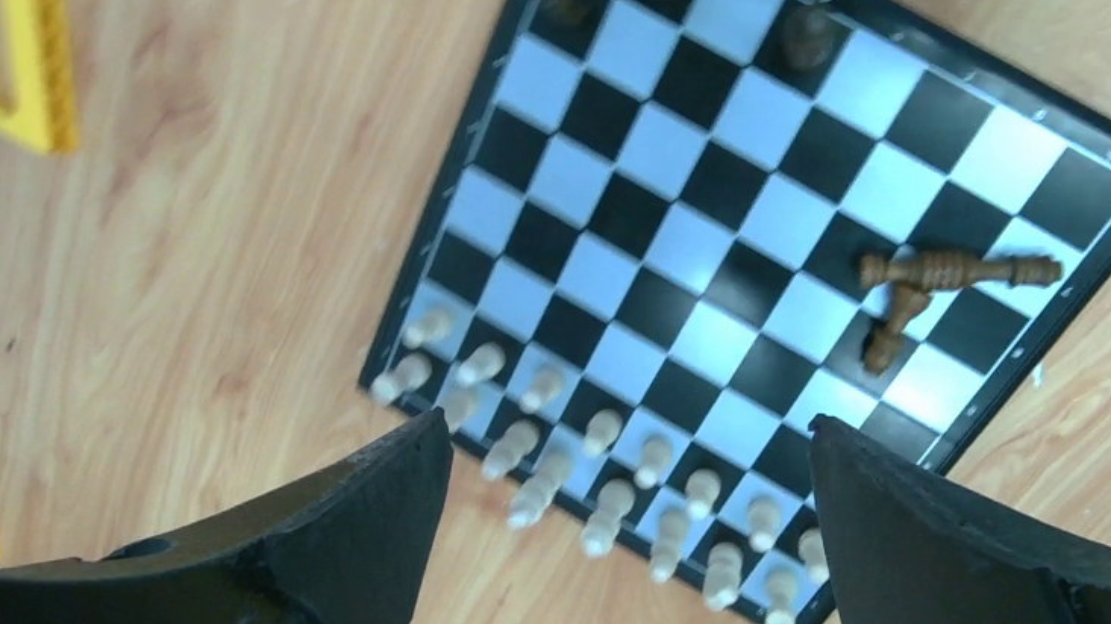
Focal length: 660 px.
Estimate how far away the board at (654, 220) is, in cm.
30.0
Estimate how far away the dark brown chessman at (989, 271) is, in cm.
25.6
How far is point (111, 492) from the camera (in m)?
0.449
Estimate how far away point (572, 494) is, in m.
0.352
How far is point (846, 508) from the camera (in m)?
0.122
